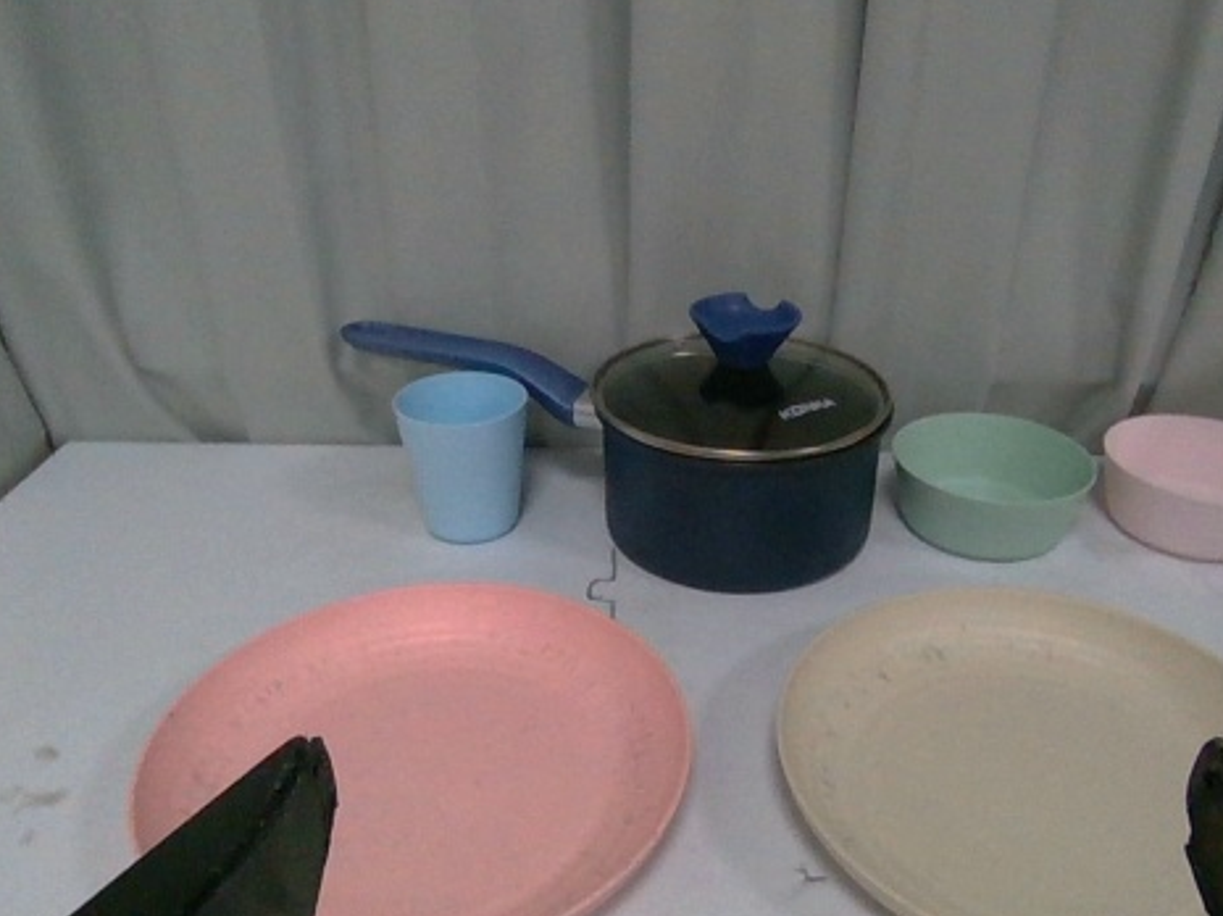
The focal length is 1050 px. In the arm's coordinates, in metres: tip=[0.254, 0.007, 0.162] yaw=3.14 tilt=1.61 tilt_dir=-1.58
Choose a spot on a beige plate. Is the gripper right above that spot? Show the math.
Beige plate: pixel (1045, 775)
Where the gripper would land: below the image
Offset right in the image ≈ 0.171 m
Offset up in the image ≈ 0.268 m
Image right, in the arm's axes = (cos(yaw), sin(yaw)) = (cos(3.14), sin(3.14)) = (-1.000, 0.002)
Image up, in the arm's axes = (-sin(yaw), cos(yaw)) = (-0.002, -1.000)
Move = offset right × image right + offset up × image up = 0.171 × (-1.000, 0.002) + 0.268 × (-0.002, -1.000) = (-0.172, -0.268) m
Goal = tip + move = (0.254, 0.007) + (-0.172, -0.268) = (0.082, -0.261) m
Length of the move = √((-0.172)² + (-0.268)²) = 0.318 m
Lined up (within 0.02 m)? 0.318 ≥ 0.02, so no
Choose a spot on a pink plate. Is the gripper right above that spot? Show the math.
Pink plate: pixel (411, 769)
Where the gripper would land: below the image
Offset right in the image ≈ -0.103 m
Offset up in the image ≈ 0.277 m
Image right, in the arm's axes = (cos(yaw), sin(yaw)) = (cos(3.14), sin(3.14)) = (-1.000, 0.002)
Image up, in the arm's axes = (-sin(yaw), cos(yaw)) = (-0.002, -1.000)
Move = offset right × image right + offset up × image up = -0.103 × (-1.000, 0.002) + 0.277 × (-0.002, -1.000) = (0.102, -0.277) m
Goal = tip + move = (0.254, 0.007) + (0.102, -0.277) = (0.356, -0.270) m
Length of the move = √(0.102² + (-0.277)²) = 0.295 m
Lined up (within 0.02 m)? 0.295 ≥ 0.02, so no
